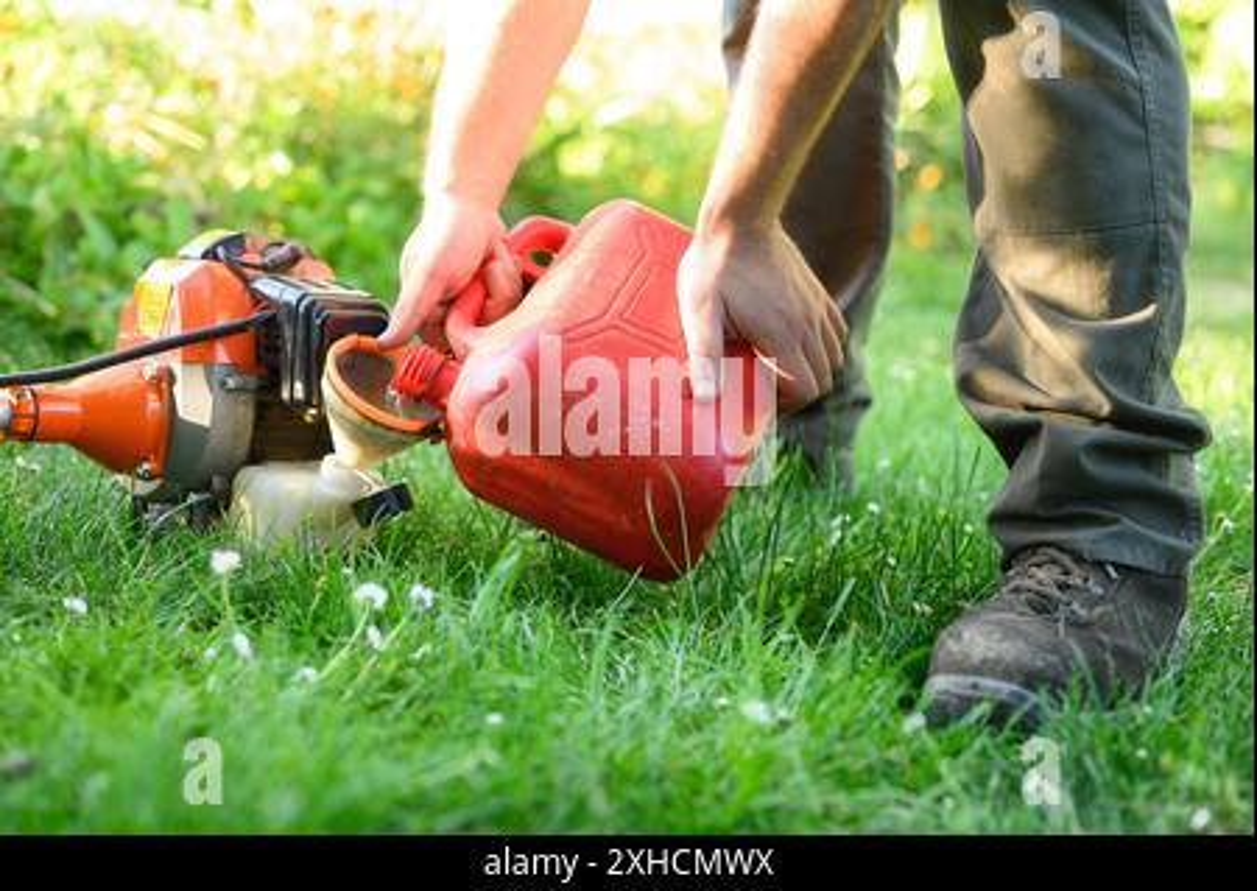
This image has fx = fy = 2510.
farther from viewpoint the orange engine cover vs the boot sole - The orange engine cover
range the red fuel can at (596, 395) to the boot sole at (976, 696) - 0.4m
breadth of the red fuel can at (596, 395) - 0.3m
the red fuel can at (596, 395) distance from lens - 2.2m
